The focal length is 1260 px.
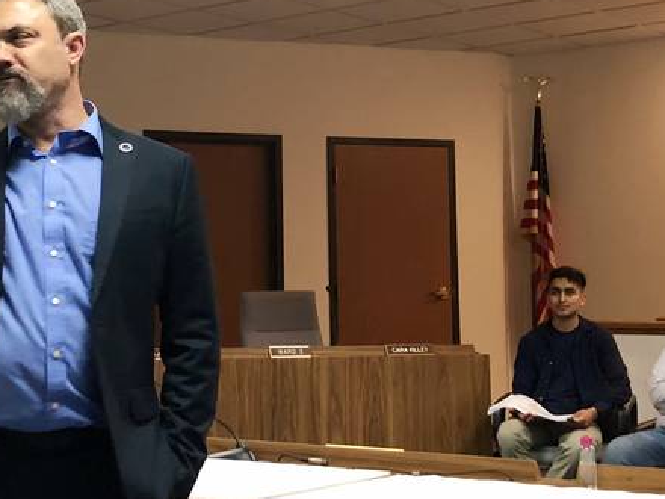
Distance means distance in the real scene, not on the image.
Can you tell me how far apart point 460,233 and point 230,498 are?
6680 millimetres

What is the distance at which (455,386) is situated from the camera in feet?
17.4

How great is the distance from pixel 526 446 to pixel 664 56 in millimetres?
4071

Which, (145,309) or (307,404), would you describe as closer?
(145,309)

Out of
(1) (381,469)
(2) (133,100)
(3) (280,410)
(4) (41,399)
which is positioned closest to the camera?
(4) (41,399)

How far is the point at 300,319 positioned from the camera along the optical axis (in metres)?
6.22

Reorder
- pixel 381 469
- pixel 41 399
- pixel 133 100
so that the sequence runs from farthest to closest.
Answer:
pixel 133 100 → pixel 381 469 → pixel 41 399

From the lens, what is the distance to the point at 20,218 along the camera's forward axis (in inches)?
63.5

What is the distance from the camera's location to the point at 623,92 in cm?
857

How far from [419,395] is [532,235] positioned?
3.77m

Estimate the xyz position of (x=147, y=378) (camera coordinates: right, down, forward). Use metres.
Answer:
(-0.24, 0.17, 1.62)

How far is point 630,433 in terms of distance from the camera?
207 inches

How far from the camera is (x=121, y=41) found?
7.66 metres

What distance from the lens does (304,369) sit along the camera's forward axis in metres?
5.01

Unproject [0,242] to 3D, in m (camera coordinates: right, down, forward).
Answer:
(-0.42, -0.01, 1.57)

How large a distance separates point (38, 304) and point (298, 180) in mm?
6639

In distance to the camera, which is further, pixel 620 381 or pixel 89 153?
pixel 620 381

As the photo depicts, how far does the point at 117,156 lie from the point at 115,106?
6081 mm

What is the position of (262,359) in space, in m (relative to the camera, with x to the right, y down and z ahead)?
(-0.27, 0.43, 4.93)

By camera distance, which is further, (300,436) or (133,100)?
(133,100)

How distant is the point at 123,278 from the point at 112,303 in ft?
0.12

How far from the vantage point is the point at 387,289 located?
27.6ft

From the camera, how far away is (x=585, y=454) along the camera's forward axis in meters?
2.72
